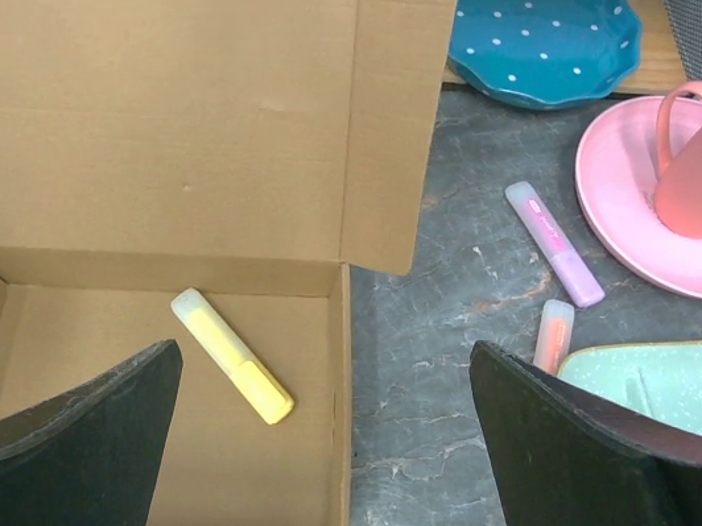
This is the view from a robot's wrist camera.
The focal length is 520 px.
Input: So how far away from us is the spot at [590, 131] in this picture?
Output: 0.456 m
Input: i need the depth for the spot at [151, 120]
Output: 0.294 m
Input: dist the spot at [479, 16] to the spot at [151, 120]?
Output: 0.357 m
